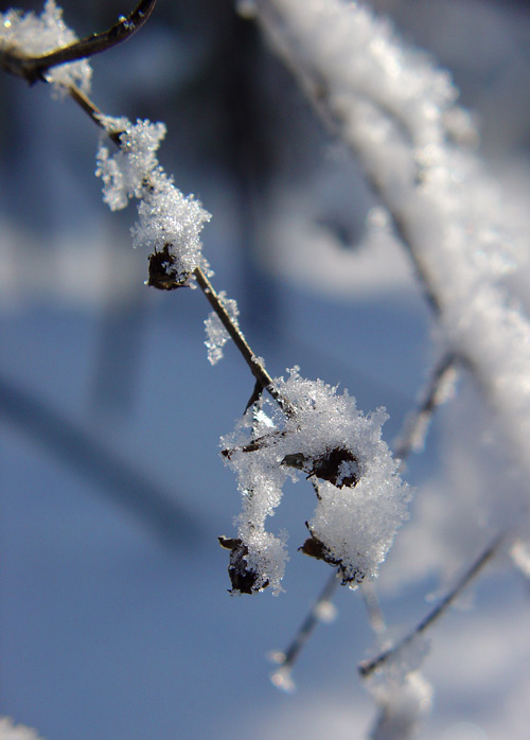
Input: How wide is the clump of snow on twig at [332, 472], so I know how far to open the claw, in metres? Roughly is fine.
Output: Roughly 0.02 m.
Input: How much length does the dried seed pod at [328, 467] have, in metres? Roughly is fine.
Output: Roughly 0.01 m.
